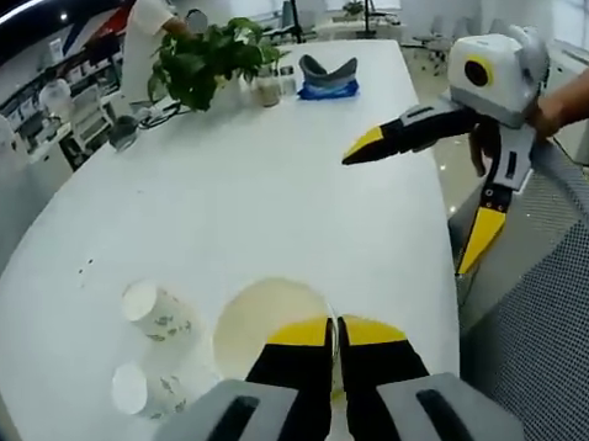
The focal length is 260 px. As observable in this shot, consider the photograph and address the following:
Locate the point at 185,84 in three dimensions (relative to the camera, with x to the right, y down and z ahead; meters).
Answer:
(-0.310, -0.354, 0.594)

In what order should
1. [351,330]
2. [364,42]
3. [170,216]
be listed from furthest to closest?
[364,42] → [170,216] → [351,330]

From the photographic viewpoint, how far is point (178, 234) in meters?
0.40

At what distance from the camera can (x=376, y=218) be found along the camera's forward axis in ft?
1.14

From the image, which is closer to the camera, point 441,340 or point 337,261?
point 441,340

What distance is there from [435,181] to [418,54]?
16.472 ft

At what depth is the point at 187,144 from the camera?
63.7cm

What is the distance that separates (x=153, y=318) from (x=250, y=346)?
0.15 meters

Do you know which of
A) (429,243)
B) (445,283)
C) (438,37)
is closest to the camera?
(445,283)

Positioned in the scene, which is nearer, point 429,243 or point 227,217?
point 429,243

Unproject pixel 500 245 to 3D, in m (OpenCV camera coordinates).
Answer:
(0.235, 0.037, 0.231)

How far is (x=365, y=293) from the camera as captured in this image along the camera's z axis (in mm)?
278

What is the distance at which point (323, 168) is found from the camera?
45.0cm

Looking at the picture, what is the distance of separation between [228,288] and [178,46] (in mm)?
634

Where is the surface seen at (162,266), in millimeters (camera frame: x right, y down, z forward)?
(-205, 74, 361)

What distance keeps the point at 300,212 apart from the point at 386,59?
97.6 centimetres

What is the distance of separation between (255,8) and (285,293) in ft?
19.71

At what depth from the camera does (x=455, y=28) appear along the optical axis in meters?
2.73

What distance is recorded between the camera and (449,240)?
0.29m

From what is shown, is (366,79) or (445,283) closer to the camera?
(445,283)

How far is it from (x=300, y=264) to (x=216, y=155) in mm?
358

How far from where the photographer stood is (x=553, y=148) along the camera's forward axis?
15.6 cm

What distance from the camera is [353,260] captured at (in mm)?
310
